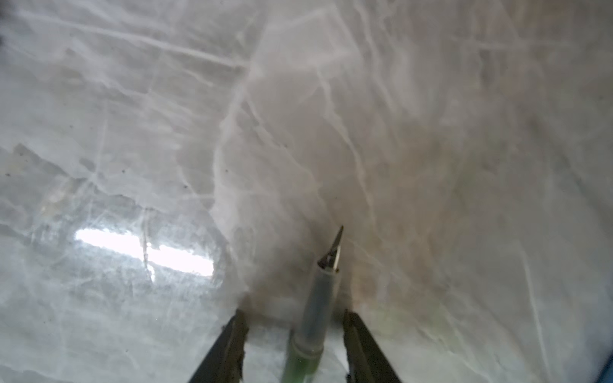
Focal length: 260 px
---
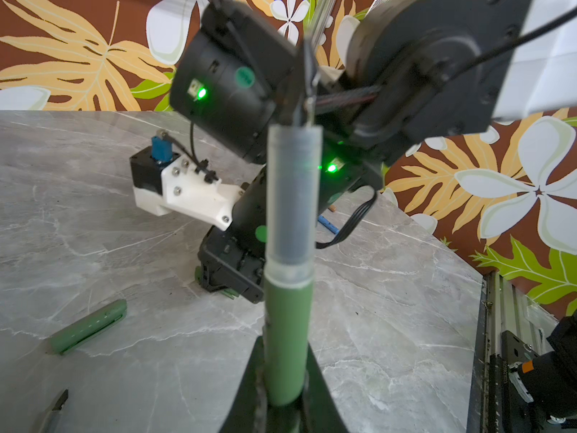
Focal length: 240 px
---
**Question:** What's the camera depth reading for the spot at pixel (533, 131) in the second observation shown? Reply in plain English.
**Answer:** 50.2 centimeters.

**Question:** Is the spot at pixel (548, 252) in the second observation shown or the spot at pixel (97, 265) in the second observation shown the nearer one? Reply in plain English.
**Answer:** Looks like the spot at pixel (97, 265) in the second observation shown.

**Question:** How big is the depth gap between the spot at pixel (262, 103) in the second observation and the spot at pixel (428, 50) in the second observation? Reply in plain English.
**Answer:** Around 3.3 centimeters, I think.

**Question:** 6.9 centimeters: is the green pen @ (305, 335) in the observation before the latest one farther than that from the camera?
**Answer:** yep

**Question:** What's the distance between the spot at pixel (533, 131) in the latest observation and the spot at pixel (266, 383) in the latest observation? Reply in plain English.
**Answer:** About 69.1 centimeters apart.

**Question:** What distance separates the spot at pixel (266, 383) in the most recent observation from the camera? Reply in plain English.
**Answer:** Around 6.6 centimeters.

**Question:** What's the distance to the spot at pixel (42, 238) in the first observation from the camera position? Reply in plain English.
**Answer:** I'd estimate 8.1 centimeters.

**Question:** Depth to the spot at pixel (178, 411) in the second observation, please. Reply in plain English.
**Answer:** Somewhere near 20.2 centimeters.

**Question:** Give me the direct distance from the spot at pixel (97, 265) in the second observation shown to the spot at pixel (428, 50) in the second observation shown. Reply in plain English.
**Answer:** The distance is about 32.2 centimeters.

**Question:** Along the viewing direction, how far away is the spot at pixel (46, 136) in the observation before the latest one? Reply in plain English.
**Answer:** Approximately 7.3 centimeters.

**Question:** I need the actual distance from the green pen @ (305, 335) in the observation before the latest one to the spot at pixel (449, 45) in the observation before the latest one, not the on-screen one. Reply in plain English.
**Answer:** Just about 9.9 centimeters.

